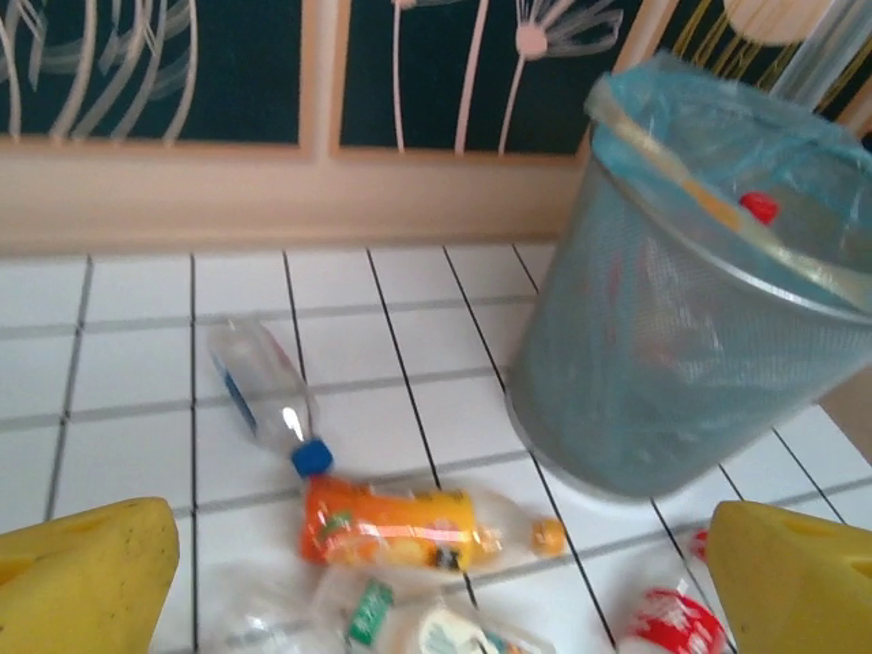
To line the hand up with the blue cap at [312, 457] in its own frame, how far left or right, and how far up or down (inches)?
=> Left: 4 inches; down: 8 inches
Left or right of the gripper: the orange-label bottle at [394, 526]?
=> Left
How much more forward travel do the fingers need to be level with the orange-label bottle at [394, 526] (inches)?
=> 8 inches
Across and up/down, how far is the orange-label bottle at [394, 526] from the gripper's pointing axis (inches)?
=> Left: 1 inch and down: 9 inches
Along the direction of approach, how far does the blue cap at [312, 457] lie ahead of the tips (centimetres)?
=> 27 centimetres
